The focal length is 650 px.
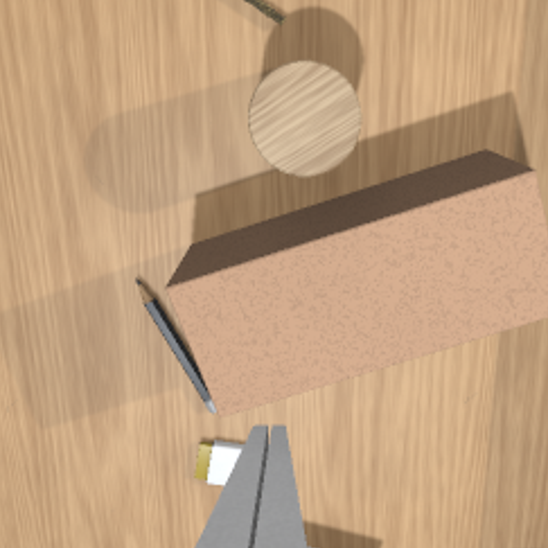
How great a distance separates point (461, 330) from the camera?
0.325 meters

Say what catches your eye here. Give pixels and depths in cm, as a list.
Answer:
- pencil [177,346]: 41.7 cm
- box [366,280]: 31.9 cm
- plug [217,461]: 44.1 cm
- cylinder [305,118]: 31.3 cm

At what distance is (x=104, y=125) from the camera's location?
1.265ft

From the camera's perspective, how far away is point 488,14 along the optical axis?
0.359 metres

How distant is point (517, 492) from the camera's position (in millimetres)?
451

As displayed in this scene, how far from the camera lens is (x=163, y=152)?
38.9cm

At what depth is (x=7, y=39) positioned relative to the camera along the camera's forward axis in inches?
14.72

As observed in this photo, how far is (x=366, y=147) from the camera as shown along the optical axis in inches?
15.10

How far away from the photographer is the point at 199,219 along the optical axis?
40.0 cm
